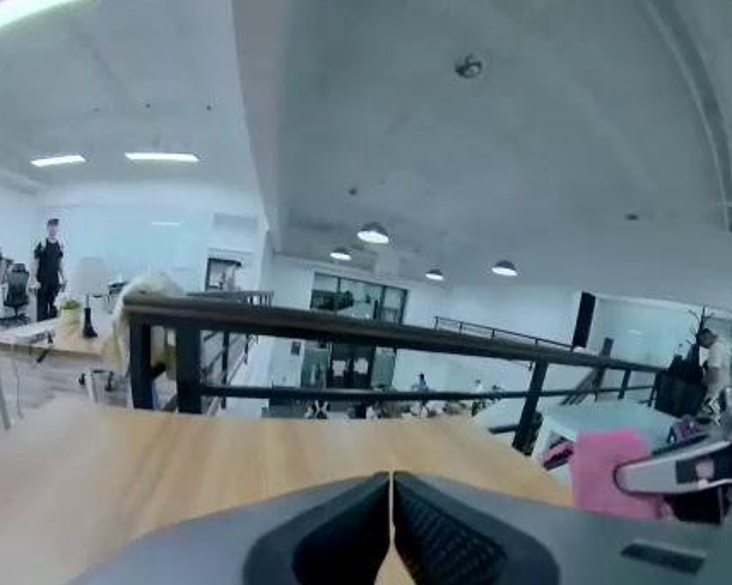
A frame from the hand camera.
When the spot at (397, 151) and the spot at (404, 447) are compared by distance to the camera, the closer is the spot at (404, 447).
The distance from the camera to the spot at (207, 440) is 1.4 ft.
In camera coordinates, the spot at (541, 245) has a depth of 16.0 ft.
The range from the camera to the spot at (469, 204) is 14.9 ft.
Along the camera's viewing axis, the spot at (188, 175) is 14.6 ft out.
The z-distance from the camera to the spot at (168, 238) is 14.8 ft.
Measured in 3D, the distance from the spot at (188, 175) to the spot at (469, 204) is 17.4 ft.
